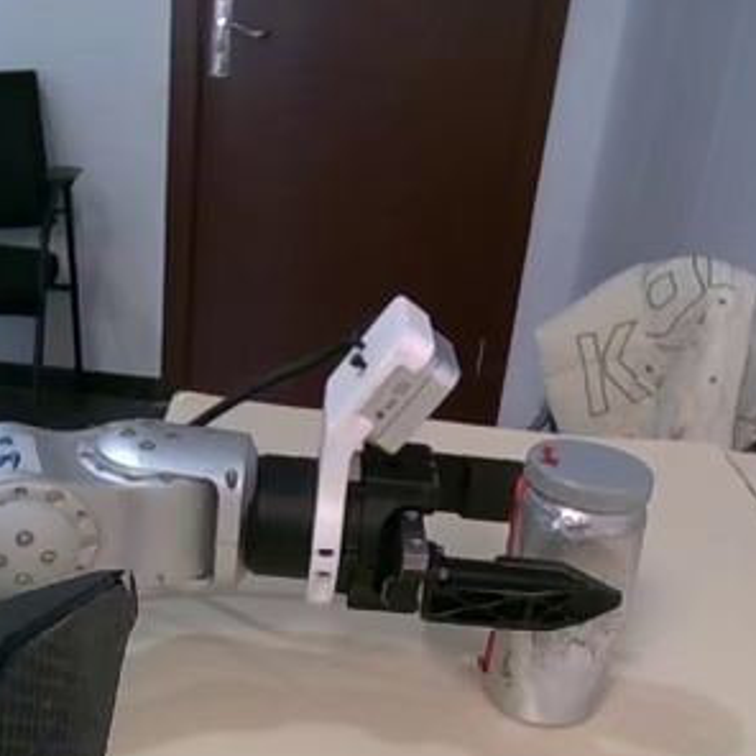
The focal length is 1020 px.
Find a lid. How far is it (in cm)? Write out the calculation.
Location: (588, 476)
Opposite edges: (527, 464), (653, 489)
Size in the image = √((653 − 527)² + (489 − 464)²) = 128 px
Actual size ≈ 4.8 cm
Distance from the camera = focal length × actual size / size in the image = 1020 × 4.8 / 128 = 38.2 cm
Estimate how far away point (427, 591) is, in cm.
36.1
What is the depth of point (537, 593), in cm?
36.9
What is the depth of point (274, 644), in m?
0.436
